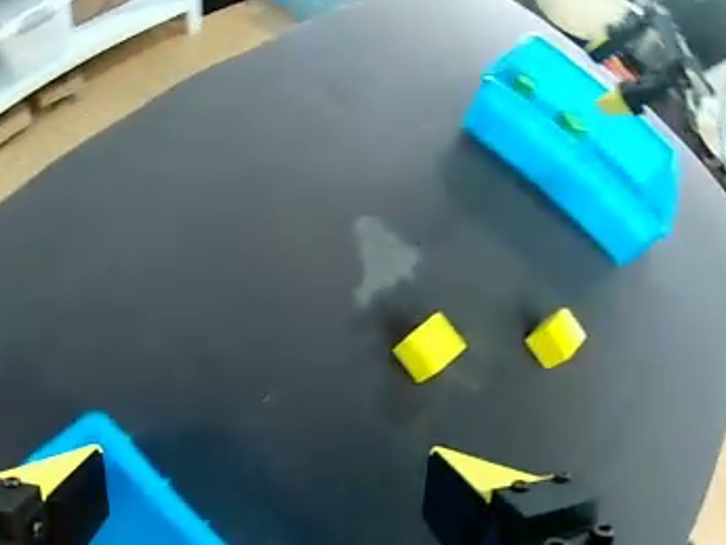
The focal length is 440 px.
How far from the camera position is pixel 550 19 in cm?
155.6

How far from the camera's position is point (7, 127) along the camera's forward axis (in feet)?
3.372

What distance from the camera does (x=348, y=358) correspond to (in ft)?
0.971

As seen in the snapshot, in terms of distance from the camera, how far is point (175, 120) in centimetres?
35.2

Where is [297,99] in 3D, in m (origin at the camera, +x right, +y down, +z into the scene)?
(-0.056, -0.164, 0.395)

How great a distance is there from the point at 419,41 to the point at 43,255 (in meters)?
0.475

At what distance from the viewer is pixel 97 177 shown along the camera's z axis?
1.013ft

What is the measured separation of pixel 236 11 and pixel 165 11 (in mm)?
389

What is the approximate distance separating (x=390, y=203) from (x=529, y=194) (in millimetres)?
153

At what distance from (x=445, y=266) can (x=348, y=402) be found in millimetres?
134

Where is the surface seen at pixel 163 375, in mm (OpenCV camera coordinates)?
(-127, 67, 259)

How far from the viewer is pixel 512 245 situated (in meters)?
0.377

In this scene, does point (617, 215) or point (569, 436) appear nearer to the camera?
point (569, 436)

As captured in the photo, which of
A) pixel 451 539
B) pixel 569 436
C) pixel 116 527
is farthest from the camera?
pixel 569 436

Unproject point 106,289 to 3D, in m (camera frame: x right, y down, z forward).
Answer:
(-0.178, 0.011, 0.273)

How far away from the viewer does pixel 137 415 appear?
243 mm

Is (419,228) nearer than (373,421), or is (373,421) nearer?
(373,421)

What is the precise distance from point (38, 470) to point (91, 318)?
0.222 metres

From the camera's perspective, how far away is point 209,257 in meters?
0.303

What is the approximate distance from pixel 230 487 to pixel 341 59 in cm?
41.7

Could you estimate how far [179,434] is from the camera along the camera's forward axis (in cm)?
24.5

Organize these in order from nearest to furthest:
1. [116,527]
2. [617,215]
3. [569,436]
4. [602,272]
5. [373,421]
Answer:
1. [116,527]
2. [373,421]
3. [569,436]
4. [617,215]
5. [602,272]

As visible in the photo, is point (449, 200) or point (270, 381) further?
point (449, 200)
